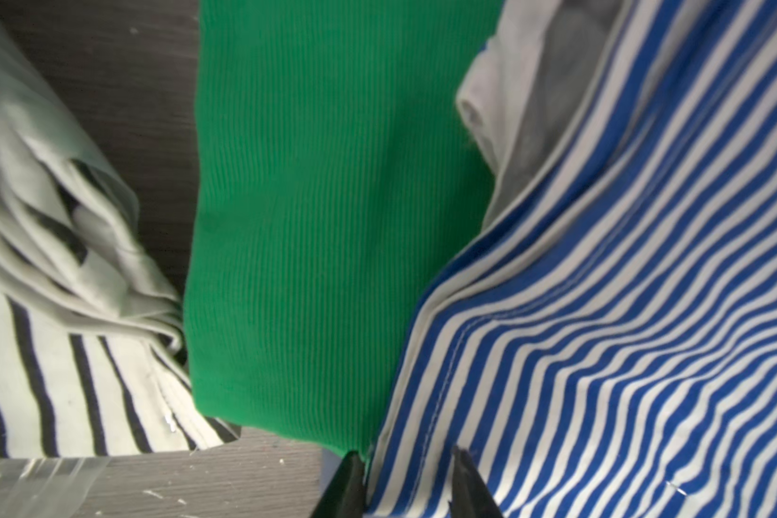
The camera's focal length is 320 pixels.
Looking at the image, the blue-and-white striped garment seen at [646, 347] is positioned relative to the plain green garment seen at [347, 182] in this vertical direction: down.
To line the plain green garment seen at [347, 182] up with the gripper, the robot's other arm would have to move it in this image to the right.
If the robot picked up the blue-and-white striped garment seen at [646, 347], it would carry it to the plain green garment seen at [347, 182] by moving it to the left in the frame.
